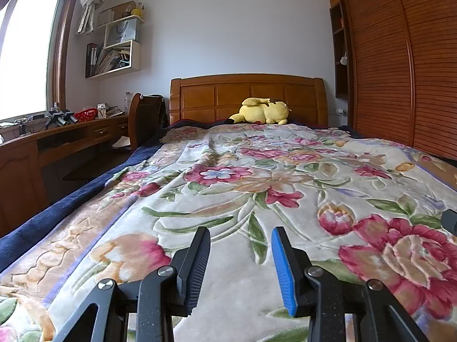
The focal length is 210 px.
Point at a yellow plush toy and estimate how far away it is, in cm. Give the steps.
Position in the image: (258, 111)
Endpoints: (239, 110), (288, 111)
Apparent size = sqrt((288 - 239)**2 + (111 - 110)**2) = 49 px
True size ~ 38.4 cm
Distance from the camera = focal length * true size / apparent size = 210 * 38.4 / 49 = 164.6 cm
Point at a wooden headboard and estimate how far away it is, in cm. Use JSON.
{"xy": [206, 99], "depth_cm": 167.1}
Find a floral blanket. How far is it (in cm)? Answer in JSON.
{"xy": [363, 206], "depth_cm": 39.9}
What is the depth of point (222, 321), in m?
0.179
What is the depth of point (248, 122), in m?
1.558
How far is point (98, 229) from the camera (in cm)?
33.7
